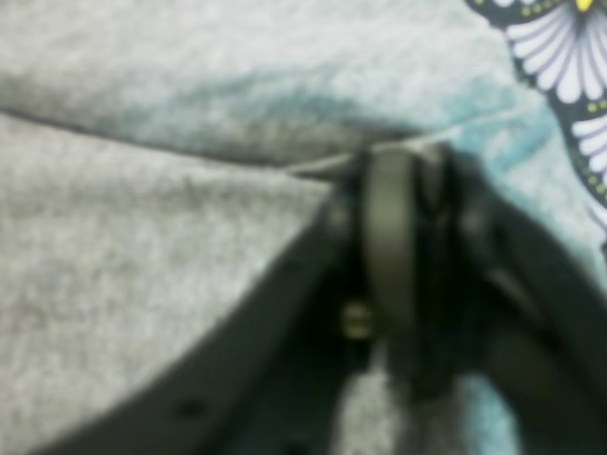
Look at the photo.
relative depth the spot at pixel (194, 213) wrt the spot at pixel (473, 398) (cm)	2.7
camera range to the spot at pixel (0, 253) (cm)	13.9
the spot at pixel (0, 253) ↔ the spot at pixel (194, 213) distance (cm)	4.5
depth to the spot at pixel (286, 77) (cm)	12.2
